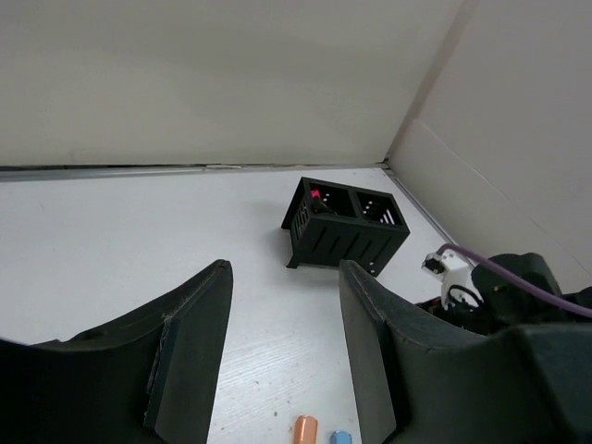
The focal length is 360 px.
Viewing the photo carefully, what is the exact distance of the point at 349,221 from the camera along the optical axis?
58.5cm

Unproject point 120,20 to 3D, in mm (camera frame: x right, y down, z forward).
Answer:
(-268, -311, 538)

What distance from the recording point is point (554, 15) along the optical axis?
68.6 cm

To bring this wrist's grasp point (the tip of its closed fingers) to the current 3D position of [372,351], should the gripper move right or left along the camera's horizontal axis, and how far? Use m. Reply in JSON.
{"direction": "right", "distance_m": 0.023}

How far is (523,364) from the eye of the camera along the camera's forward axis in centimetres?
3.4

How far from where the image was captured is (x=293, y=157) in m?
0.908

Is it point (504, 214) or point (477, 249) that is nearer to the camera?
point (504, 214)

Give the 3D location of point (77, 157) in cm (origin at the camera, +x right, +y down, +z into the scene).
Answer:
(-40.4, -12.7, 65.5)

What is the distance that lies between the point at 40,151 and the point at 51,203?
0.349ft

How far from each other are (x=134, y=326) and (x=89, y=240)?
21.95 inches

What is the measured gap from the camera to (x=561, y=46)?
0.681 meters

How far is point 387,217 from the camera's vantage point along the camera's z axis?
670 millimetres

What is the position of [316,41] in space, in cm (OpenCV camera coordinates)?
(3.6, -36.9, 71.2)

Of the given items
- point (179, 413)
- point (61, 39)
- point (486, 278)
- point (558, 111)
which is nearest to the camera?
point (179, 413)

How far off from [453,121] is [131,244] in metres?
0.787

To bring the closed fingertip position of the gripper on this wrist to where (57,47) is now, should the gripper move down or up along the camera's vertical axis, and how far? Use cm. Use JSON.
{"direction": "up", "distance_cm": 28.1}

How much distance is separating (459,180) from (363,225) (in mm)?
455

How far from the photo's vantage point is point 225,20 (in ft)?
1.993

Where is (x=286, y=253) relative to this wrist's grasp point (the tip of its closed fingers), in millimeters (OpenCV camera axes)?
(-17, 33, 524)

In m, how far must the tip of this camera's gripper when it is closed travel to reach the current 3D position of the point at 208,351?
0.049

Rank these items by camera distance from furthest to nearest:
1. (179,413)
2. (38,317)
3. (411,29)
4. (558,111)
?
(411,29) → (558,111) → (38,317) → (179,413)

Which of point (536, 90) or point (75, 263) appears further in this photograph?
point (536, 90)

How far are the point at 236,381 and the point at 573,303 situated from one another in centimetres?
40.7

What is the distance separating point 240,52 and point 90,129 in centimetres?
29.9

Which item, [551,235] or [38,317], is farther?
[551,235]

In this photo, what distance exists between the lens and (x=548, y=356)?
32mm

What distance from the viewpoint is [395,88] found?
0.902m
